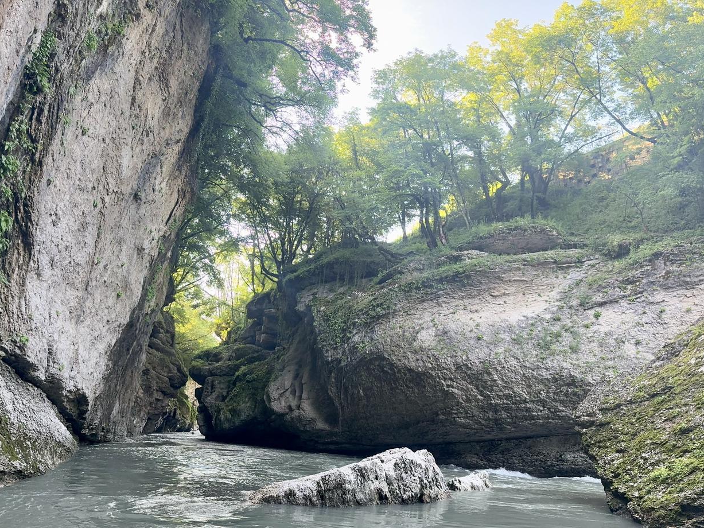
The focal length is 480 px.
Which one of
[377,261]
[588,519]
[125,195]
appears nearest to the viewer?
[588,519]

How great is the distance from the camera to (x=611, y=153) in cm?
2816

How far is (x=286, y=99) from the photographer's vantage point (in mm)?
18970

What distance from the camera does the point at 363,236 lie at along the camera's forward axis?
975 inches

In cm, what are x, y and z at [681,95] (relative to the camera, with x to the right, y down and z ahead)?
(1239, -632, 1816)

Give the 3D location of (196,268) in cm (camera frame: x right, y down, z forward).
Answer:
(-880, 24, 2720)

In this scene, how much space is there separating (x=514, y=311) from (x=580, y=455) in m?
4.68

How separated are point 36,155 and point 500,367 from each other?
12.2m

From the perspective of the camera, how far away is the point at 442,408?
1412 cm

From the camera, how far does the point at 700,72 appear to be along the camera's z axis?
56.6ft

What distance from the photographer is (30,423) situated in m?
8.39

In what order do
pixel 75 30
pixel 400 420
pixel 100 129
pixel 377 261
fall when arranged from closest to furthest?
pixel 75 30, pixel 100 129, pixel 400 420, pixel 377 261

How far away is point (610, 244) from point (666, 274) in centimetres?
290

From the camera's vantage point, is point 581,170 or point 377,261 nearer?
point 377,261

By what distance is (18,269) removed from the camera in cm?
852

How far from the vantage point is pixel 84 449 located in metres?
12.2

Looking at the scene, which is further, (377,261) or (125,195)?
(377,261)

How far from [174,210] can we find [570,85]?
2194 cm

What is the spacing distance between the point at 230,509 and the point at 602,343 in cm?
1159

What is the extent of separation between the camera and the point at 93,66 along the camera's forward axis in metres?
9.61

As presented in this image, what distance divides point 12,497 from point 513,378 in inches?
458

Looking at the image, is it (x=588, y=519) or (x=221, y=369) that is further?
(x=221, y=369)

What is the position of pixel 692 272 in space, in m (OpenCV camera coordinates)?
(9.95, 0.24, 14.15)
